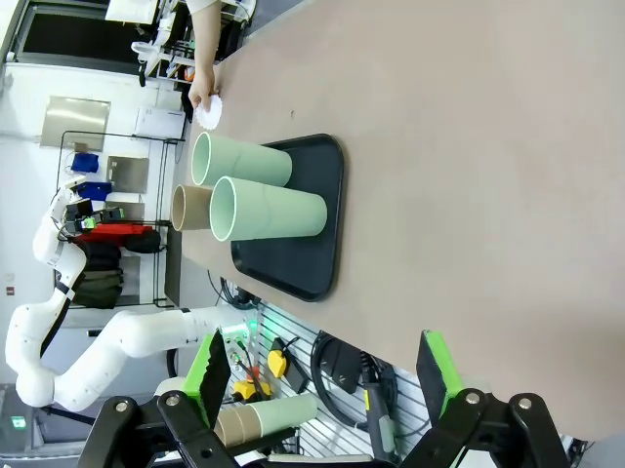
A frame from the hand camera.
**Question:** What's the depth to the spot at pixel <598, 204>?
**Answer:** 9.6in

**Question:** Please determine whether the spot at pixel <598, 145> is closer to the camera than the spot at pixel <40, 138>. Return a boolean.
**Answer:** true

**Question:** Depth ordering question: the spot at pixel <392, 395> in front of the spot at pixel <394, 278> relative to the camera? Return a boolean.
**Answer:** false

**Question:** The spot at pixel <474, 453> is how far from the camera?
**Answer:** 16.8in

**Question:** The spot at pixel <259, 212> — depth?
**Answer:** 17.8in

